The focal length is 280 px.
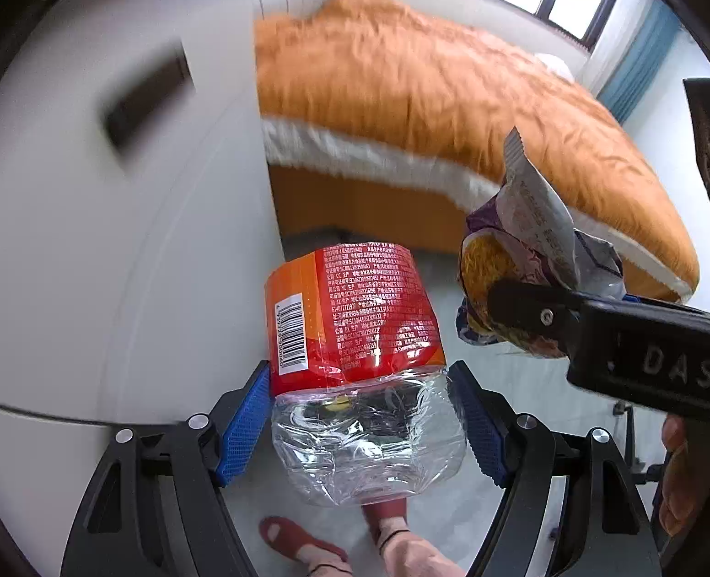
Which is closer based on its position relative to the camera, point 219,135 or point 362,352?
point 362,352

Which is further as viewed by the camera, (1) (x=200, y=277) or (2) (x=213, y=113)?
(1) (x=200, y=277)

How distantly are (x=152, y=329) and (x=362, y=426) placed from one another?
146mm

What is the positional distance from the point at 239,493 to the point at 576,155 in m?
1.242

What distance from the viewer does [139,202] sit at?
11.5 centimetres

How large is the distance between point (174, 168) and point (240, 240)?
160 millimetres

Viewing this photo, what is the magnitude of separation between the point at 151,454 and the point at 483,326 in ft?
0.432

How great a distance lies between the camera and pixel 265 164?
1.110 ft

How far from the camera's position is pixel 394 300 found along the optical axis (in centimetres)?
10.4

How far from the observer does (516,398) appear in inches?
28.92

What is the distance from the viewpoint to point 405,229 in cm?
69.1

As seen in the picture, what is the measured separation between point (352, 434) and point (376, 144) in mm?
485

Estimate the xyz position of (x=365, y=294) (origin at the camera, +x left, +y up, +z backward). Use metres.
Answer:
(-0.004, -0.002, -0.102)

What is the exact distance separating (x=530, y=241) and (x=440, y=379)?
0.193 feet

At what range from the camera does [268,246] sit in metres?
0.433

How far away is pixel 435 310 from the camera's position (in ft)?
2.725

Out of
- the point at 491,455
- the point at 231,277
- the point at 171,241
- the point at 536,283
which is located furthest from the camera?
the point at 231,277

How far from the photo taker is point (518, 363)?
78.4 cm

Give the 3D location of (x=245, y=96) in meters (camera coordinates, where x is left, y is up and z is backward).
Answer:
(0.109, 0.192, -0.217)

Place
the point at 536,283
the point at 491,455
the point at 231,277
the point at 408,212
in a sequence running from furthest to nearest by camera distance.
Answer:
the point at 408,212, the point at 231,277, the point at 536,283, the point at 491,455

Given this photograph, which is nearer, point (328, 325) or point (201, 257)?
point (328, 325)

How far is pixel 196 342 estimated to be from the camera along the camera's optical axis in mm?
211

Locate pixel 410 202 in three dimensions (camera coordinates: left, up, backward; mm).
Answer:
(-120, 187, -587)
